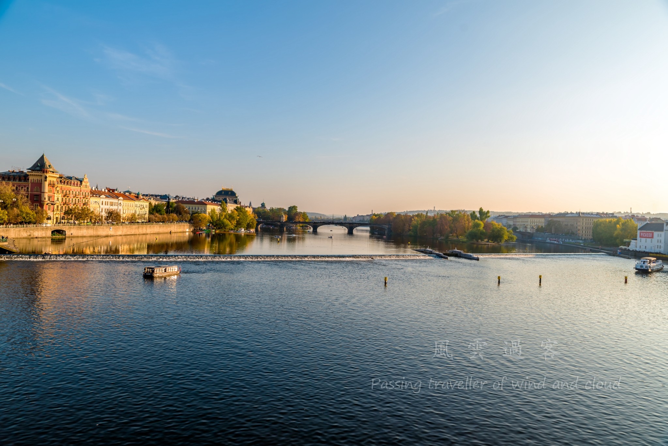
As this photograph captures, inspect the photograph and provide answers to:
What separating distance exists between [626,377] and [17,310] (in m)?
54.2

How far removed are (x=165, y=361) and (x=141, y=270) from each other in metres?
46.5

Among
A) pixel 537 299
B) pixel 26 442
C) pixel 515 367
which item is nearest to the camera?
pixel 26 442

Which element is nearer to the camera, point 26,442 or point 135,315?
point 26,442

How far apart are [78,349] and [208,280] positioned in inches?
1333

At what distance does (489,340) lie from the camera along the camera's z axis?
1533 inches

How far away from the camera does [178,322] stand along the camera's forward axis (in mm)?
40906

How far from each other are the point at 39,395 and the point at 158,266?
53.0 metres

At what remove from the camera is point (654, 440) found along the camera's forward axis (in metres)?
23.2

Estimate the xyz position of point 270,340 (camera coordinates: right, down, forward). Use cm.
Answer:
(-543, 998, 3628)

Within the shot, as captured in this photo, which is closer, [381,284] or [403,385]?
[403,385]

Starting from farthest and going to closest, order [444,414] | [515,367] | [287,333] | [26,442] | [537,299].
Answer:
[537,299] → [287,333] → [515,367] → [444,414] → [26,442]

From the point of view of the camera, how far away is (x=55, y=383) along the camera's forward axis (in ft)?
86.8

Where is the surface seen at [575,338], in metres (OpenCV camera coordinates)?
(23.38, 11.19, 41.28)

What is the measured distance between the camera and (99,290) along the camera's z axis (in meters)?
53.4

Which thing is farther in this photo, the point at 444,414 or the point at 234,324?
the point at 234,324

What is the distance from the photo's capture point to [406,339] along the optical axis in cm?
3809

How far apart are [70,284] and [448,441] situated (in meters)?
53.5

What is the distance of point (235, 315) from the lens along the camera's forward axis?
44.3 meters

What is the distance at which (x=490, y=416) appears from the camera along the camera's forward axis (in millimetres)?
24938

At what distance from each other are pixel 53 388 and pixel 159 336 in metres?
10.5

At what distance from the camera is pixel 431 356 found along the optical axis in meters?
34.0

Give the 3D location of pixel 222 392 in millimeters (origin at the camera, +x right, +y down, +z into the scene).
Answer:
(-6857, 10462, 26219)
